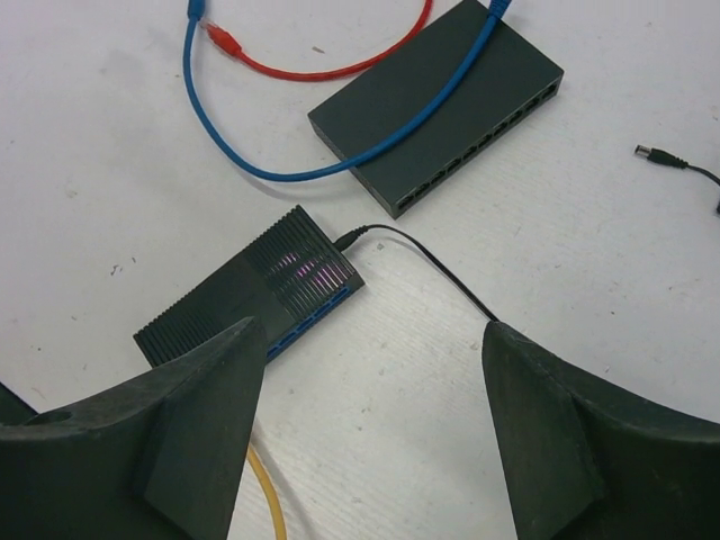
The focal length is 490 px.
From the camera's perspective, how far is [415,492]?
0.29 m

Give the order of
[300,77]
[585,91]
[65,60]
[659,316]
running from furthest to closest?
[65,60] > [300,77] > [585,91] > [659,316]

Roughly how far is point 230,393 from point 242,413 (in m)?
0.01

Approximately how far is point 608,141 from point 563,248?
90 mm

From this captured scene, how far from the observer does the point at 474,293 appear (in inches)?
12.73

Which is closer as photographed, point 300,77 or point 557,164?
point 557,164

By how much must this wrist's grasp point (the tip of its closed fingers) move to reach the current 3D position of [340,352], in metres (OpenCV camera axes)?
(-0.017, 0.037, 0.176)

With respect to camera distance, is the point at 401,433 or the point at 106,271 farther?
the point at 106,271

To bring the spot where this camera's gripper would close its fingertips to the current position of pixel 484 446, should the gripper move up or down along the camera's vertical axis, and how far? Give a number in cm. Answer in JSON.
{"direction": "down", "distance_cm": 8.9}

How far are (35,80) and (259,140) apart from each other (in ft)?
0.76

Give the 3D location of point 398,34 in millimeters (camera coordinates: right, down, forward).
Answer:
(33, -195, 401)

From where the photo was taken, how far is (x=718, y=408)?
0.910ft

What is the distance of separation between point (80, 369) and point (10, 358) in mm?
59

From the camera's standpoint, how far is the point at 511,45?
35.0 centimetres

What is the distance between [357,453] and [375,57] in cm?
29.8

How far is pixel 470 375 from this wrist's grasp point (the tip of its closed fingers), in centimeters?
17.8

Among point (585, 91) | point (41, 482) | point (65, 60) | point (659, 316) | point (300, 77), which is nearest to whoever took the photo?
point (41, 482)

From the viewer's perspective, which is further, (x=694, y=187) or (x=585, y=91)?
(x=585, y=91)

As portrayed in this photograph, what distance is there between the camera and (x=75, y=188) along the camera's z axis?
403 mm

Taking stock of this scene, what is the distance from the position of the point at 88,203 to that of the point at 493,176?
316mm

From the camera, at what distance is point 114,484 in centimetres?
6.5

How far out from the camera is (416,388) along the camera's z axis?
31.0cm

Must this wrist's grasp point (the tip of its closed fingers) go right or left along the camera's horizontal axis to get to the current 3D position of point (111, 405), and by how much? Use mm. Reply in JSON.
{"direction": "left", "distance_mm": 45}

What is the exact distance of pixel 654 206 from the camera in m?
0.32

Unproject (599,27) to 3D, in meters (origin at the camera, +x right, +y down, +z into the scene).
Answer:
(0.188, -0.191, 0.372)

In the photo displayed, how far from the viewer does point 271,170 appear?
37.8cm

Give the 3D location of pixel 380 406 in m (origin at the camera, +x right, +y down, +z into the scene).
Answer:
(0.014, 0.087, 0.310)
